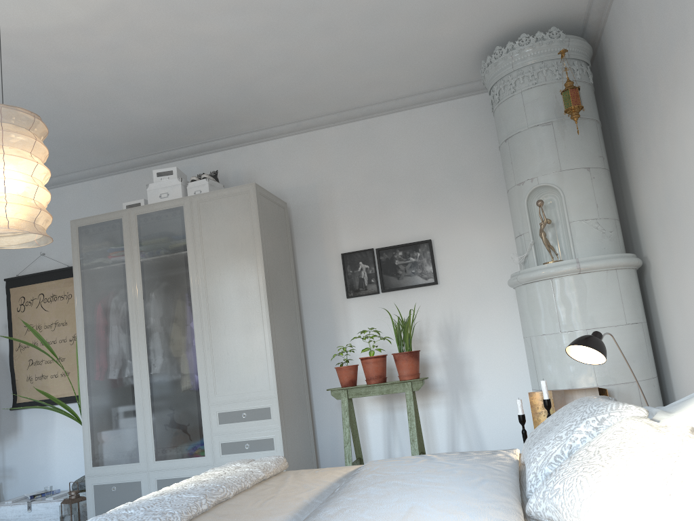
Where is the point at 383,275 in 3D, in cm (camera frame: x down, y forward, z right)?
(3, 444, 27)

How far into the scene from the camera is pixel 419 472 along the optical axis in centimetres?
164

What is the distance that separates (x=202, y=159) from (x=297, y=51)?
1.63m

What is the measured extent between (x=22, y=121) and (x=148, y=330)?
4.54 metres

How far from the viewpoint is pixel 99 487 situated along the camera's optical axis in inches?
158

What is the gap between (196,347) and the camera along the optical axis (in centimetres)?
395

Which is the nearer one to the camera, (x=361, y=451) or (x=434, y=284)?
(x=361, y=451)

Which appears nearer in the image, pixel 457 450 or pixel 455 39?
pixel 455 39

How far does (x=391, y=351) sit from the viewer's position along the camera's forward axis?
4376mm

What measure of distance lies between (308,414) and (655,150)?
2.76 meters

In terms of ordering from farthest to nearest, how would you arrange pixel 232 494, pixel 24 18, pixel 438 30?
1. pixel 438 30
2. pixel 24 18
3. pixel 232 494

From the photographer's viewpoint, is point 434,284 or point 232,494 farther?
point 434,284

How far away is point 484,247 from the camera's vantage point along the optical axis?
4291mm

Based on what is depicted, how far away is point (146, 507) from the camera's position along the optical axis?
166 centimetres

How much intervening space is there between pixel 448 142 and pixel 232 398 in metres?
2.39

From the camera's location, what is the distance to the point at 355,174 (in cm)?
460

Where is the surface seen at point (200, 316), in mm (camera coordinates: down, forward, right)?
(296, 3967, -969)

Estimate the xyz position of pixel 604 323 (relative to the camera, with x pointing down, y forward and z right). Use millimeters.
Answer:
(285, 3321, 1425)

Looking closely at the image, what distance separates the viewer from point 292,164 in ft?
15.5

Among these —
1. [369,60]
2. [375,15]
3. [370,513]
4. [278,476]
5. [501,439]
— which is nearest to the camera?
[370,513]

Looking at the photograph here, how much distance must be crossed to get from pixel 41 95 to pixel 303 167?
186 cm

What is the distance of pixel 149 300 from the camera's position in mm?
6902

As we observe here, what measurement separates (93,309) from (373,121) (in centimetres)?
447
